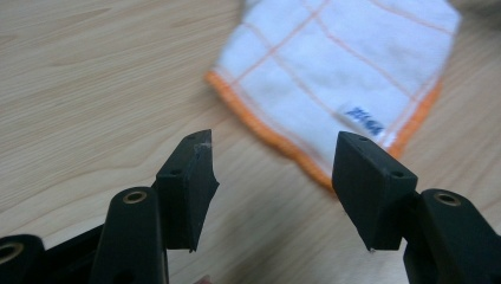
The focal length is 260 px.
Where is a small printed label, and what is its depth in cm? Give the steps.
Position in the image: (356, 115)
Edges: (341, 107), (382, 132)
Size in pixels = sqrt((382 - 341)^2 + (132 - 107)^2) = 48 px
Physical size: about 2.7 cm
Depth = focal length * physical size / size in pixels = 260 * 2.7 / 48 = 14.6 cm
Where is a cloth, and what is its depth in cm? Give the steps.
Position in the image: (327, 68)
Edges: (244, 17), (425, 115)
Size in pixels = sqrt((425 - 244)^2 + (115 - 17)^2) = 206 px
Physical size: about 13.1 cm
Depth = focal length * physical size / size in pixels = 260 * 13.1 / 206 = 16.5 cm
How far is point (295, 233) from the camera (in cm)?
12.2
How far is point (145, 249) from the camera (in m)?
0.052
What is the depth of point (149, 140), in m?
0.150
